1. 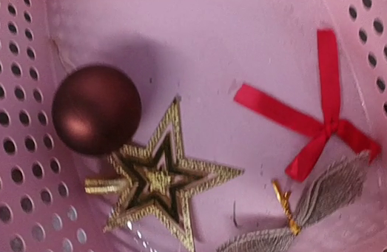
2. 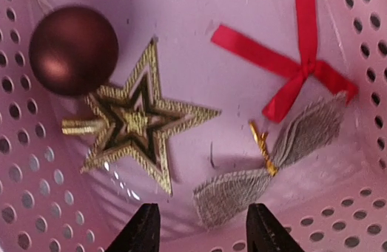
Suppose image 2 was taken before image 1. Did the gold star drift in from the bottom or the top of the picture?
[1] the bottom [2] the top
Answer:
2
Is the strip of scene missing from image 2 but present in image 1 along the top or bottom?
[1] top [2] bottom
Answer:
1
